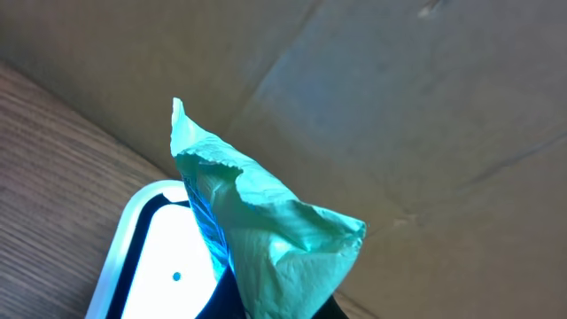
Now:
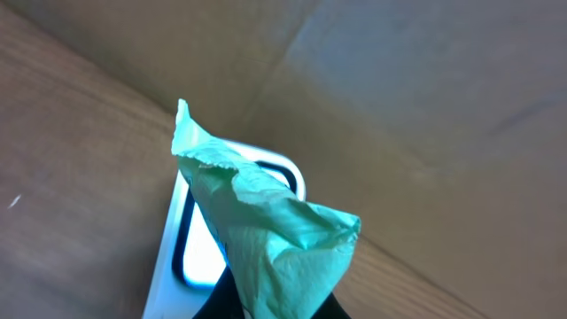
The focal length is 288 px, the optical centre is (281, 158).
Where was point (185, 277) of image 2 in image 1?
out of view
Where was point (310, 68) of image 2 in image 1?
[283, 106]
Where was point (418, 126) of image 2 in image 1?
[395, 172]
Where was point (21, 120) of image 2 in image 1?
out of view
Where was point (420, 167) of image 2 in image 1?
[396, 215]
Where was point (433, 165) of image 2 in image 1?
[410, 213]
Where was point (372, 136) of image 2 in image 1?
[347, 181]
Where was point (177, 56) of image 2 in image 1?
[135, 83]
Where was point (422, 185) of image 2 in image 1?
[397, 234]
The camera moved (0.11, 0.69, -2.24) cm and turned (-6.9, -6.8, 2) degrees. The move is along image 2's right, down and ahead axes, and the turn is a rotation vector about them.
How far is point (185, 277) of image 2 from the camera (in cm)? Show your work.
Same point in image 1: out of view, so can't triangulate
Estimated depth: about 15.9 cm
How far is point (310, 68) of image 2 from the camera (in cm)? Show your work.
Same point in image 1: (283, 106)
Lens distortion: small
Corrected for the turn = (283, 106) rotated by (6.9, 6.8, -2) degrees = (315, 68)
Parallax in x = 315 - 310 = 5 px, too small to triangulate
Estimated depth: about 20.5 cm
